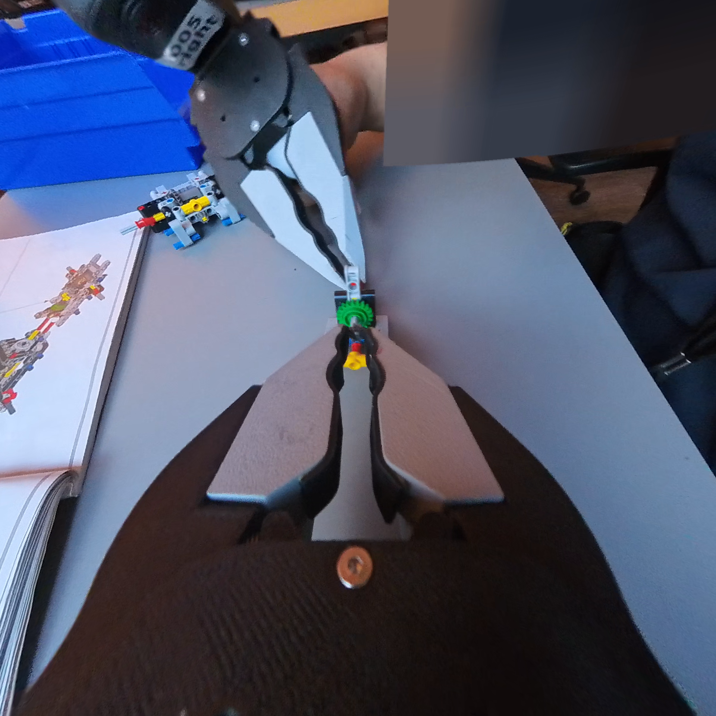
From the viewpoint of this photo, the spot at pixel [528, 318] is 8 in away.
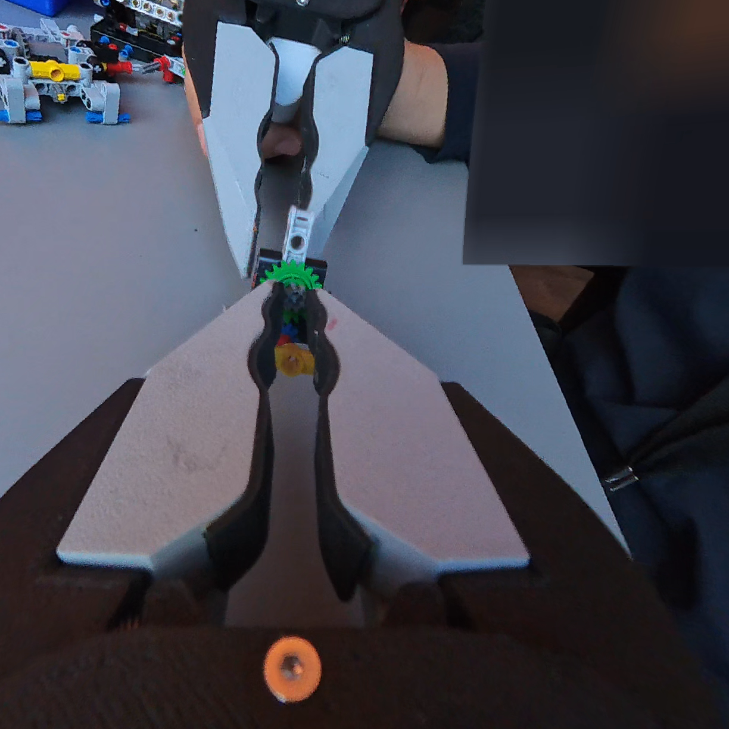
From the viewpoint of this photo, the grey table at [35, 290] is 7 in away.
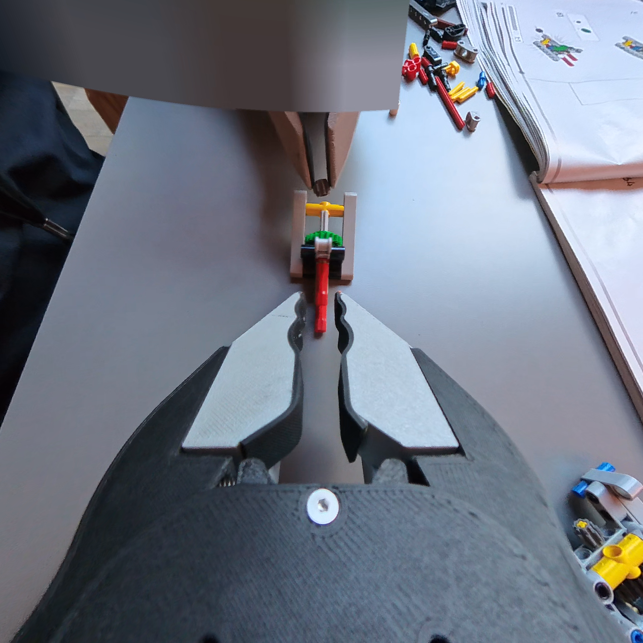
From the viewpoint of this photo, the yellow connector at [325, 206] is 6 in away.
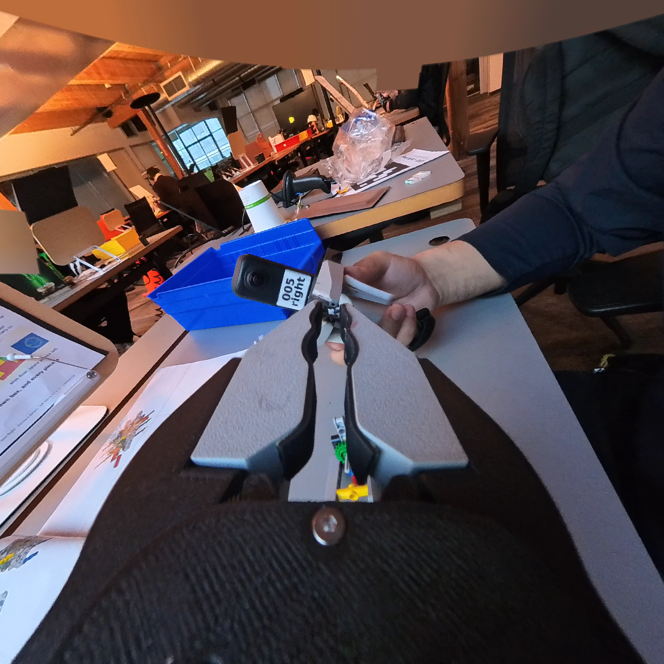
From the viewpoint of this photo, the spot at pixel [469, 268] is 13 in away.
